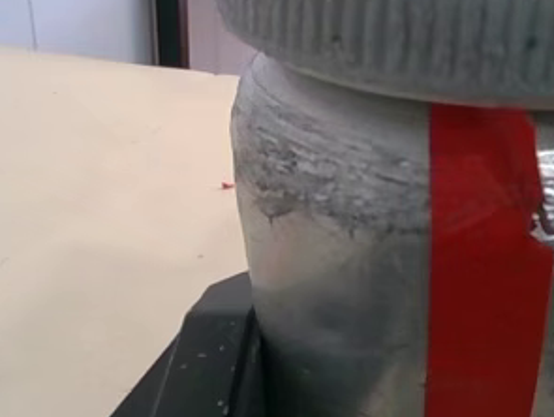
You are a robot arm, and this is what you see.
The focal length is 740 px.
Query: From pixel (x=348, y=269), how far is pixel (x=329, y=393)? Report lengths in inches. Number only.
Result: 0.5
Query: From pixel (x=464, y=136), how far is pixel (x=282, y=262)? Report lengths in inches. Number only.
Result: 0.8
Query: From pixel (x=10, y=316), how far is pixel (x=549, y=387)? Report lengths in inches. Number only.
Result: 13.5
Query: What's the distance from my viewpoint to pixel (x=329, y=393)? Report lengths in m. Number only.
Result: 0.068
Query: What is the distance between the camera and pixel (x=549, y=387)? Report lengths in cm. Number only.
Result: 6.2
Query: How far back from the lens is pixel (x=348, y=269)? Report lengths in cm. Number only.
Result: 6.1
